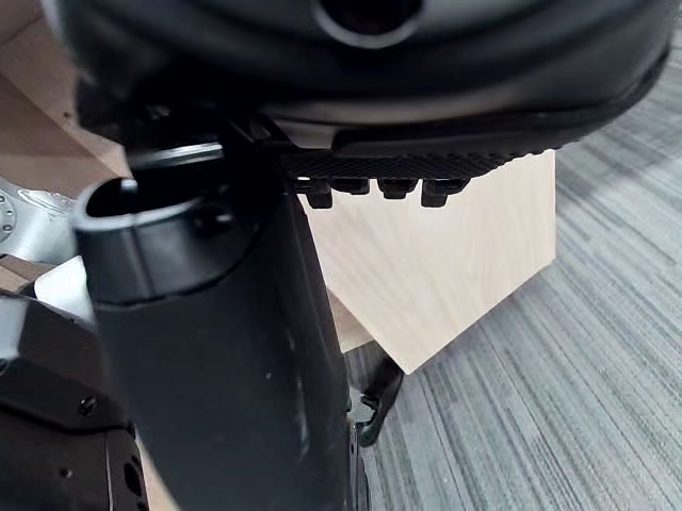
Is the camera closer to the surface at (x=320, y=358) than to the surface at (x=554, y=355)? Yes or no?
yes
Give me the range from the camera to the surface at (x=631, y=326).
618 millimetres
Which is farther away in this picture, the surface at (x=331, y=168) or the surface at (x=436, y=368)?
the surface at (x=436, y=368)
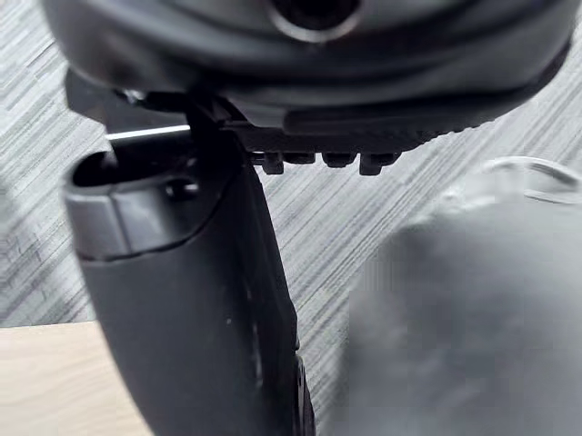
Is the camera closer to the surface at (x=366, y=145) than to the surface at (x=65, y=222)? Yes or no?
yes
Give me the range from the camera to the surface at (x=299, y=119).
53 millimetres
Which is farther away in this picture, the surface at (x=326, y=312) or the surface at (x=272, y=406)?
the surface at (x=326, y=312)
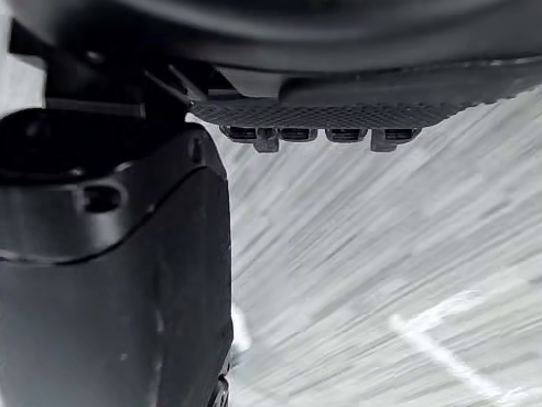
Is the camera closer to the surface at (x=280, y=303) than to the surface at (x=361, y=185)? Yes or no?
no
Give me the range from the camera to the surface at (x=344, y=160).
736 millimetres
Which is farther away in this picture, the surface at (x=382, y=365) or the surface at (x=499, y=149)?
the surface at (x=382, y=365)
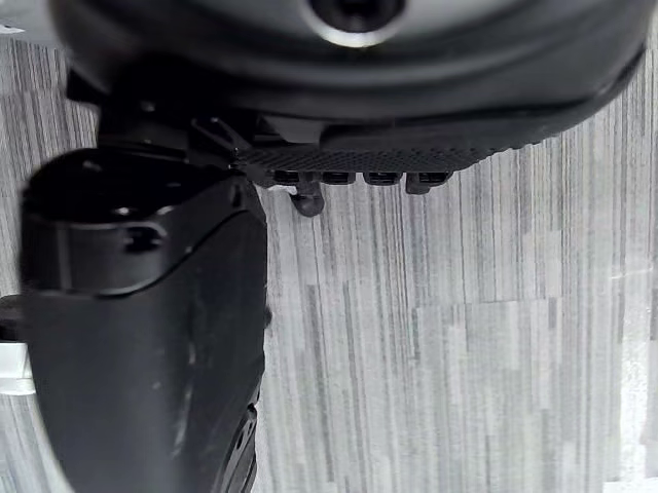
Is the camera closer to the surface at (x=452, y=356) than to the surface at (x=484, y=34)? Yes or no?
no
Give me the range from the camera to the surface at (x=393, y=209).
604 millimetres
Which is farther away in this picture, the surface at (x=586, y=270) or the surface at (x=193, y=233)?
the surface at (x=586, y=270)
